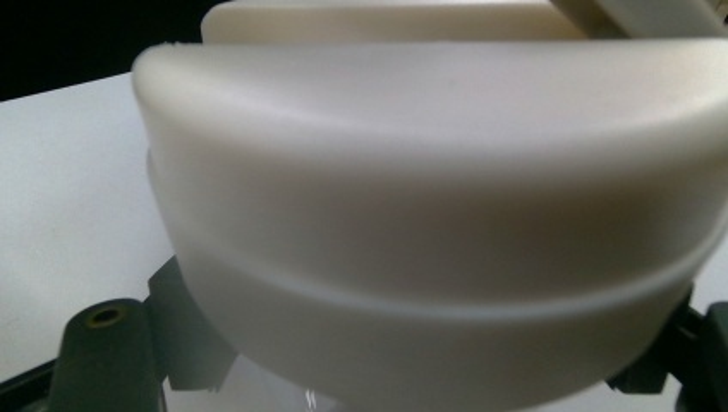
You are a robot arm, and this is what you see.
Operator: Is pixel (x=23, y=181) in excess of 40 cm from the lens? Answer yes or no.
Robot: no
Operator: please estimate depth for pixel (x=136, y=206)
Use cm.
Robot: Pixel (x=136, y=206) lies at roughly 20.6 cm from the camera.
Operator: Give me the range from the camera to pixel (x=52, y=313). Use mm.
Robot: In camera coordinates, pixel (x=52, y=313) has a depth of 150 mm.
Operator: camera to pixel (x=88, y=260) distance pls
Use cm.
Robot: Pixel (x=88, y=260) appears at a camera distance of 17.4 cm.
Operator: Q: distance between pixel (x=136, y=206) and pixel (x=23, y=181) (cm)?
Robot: The Euclidean distance from pixel (x=136, y=206) to pixel (x=23, y=181) measures 8.2 cm.
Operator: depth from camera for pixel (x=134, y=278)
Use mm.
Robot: From the viewpoint of this photo, pixel (x=134, y=278) is 166 mm away.
